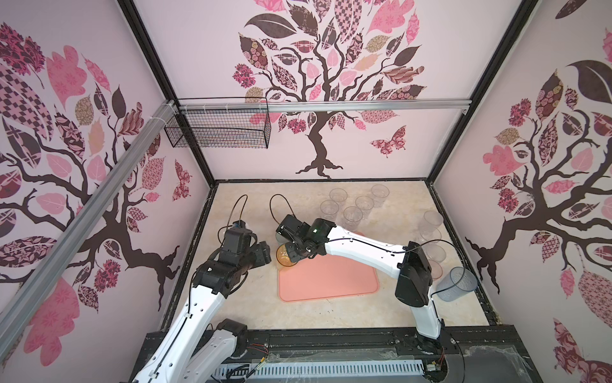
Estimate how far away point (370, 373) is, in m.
0.714
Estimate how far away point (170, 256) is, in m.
0.926
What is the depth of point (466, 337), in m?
0.779
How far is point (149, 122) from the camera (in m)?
0.790
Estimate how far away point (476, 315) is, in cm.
82.1
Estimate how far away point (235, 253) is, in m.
0.554
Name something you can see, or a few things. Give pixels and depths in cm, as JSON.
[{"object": "black base rail", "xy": [469, 344], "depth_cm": 76.6}, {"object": "clear cup", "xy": [365, 203], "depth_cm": 109.1}, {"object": "black wire basket", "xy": [195, 122], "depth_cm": 95.8}, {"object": "clear dotted cup right row", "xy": [434, 217], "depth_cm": 100.7}, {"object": "clear cup", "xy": [379, 192], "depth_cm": 112.7}, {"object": "clear cup", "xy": [337, 195], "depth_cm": 112.9}]
